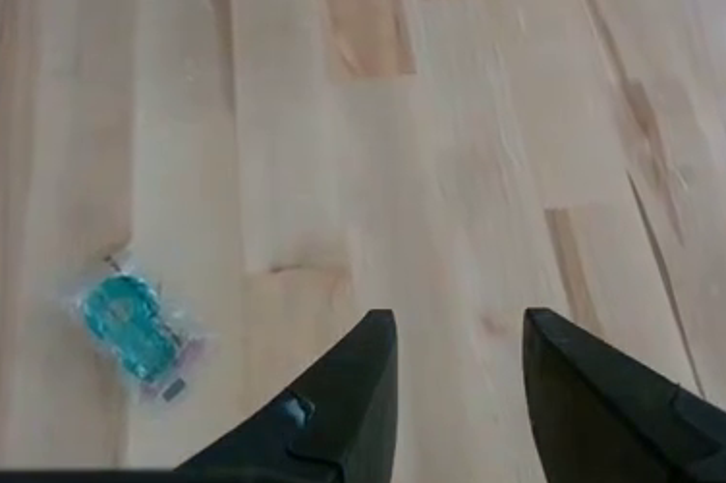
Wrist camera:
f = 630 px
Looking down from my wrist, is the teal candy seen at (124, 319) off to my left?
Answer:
Yes.
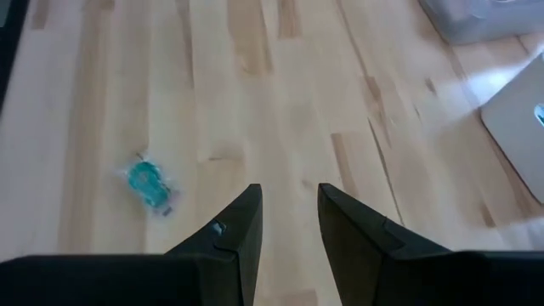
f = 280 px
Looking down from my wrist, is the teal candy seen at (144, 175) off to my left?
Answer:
Yes.
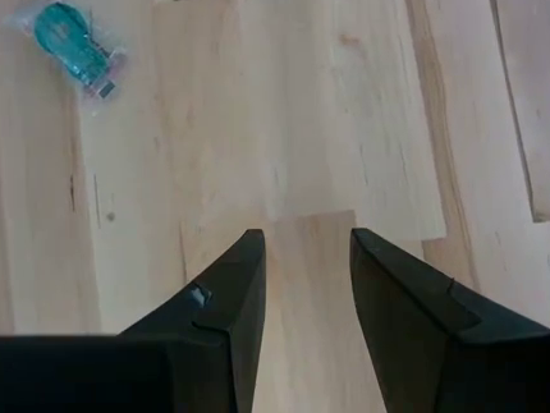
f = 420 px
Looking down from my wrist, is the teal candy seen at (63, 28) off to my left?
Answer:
Yes.
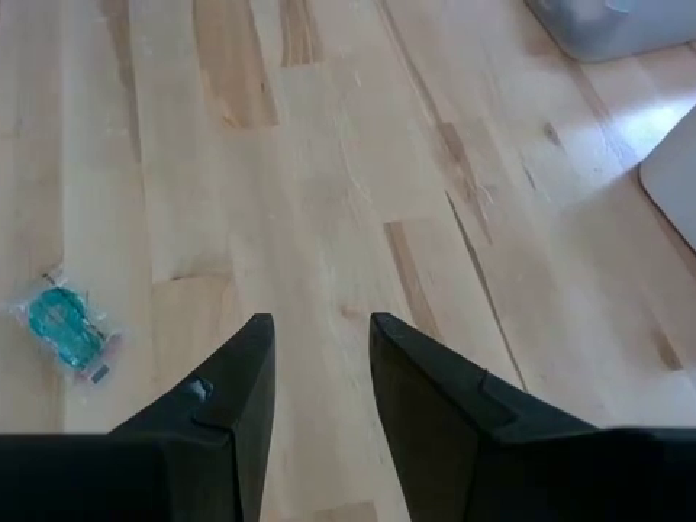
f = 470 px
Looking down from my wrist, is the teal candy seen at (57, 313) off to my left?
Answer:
Yes.
